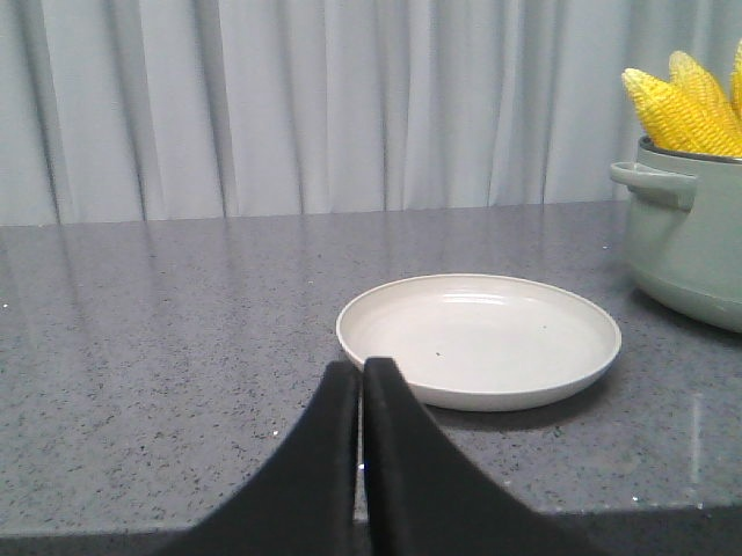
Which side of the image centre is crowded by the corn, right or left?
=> right
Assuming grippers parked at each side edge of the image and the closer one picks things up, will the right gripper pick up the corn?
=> yes
